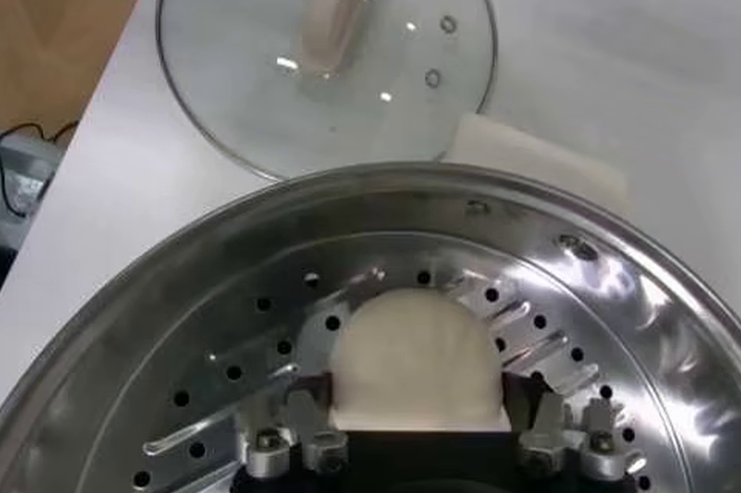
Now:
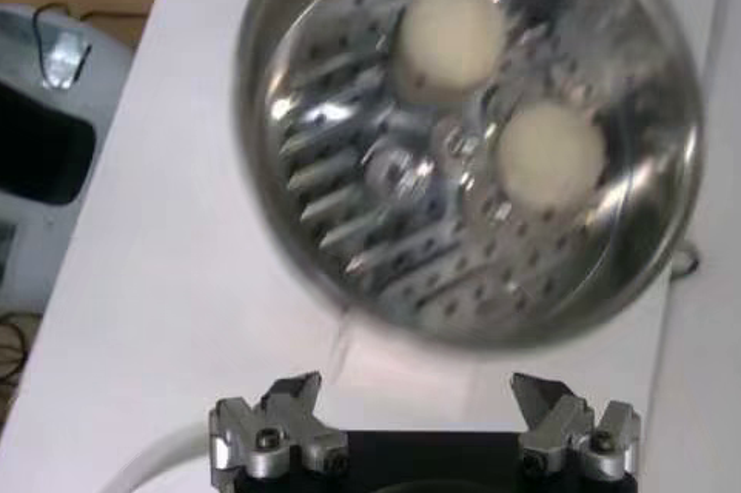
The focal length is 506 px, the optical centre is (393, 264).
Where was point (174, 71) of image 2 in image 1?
[53, 313]
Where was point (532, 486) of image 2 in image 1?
on the gripper
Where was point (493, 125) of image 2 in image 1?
out of view
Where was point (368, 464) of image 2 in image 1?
on the gripper
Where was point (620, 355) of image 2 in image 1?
out of view
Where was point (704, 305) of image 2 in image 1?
out of view
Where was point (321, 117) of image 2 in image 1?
out of view
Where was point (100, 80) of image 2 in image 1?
hidden
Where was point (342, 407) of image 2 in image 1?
out of view
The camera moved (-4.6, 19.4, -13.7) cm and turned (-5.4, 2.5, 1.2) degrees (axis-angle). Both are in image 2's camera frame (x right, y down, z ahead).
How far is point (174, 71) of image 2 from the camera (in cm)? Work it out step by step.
Same point in image 1: (53, 313)
Lens distortion: small
Corrected for the turn = (53, 313) rotated by (5.4, -2.5, -1.2) degrees = (23, 273)
Parallax in y = 273 - 71 = 202 px
Pixels from centre = 273 - 264 = 9 px
Depth = (focal length * move down - pixels from centre * move ahead) / parallax = (506 * 19.4 - 9 * (-13.7)) / 202 = (9816.4 - (-123.3)) / 202 = 9939.7 / 202 = 49.2 cm
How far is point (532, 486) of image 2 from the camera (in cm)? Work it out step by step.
Same point in image 1: it moves with the camera, so can't triangulate
Depth ~ 14.4 cm
